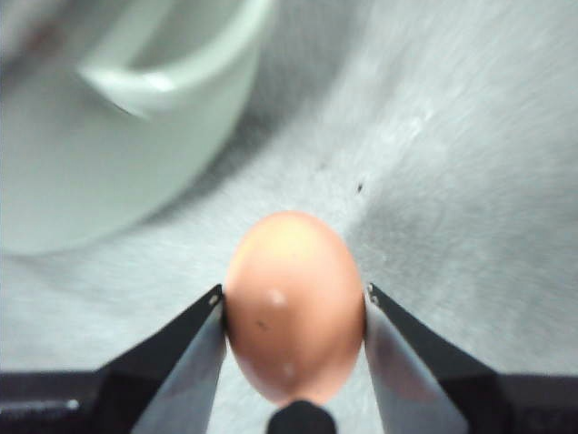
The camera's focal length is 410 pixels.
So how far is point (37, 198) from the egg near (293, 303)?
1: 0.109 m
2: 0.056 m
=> 1: 0.109 m
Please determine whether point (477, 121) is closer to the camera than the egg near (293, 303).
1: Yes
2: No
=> 2: No
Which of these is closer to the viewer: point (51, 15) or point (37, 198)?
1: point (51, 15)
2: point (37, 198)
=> 1: point (51, 15)
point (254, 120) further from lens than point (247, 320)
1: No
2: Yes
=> 2: Yes
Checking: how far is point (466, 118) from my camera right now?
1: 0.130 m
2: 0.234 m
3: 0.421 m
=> 2: 0.234 m
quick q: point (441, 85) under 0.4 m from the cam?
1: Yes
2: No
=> 1: Yes
